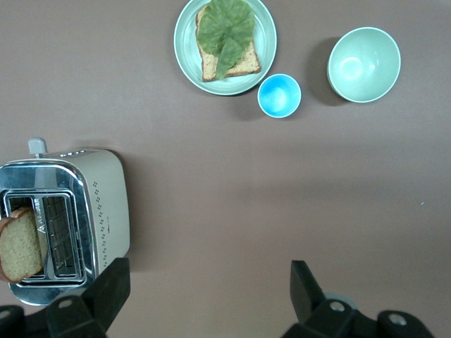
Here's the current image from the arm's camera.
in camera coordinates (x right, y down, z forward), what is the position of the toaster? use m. (-0.238, 0.027, 0.420)
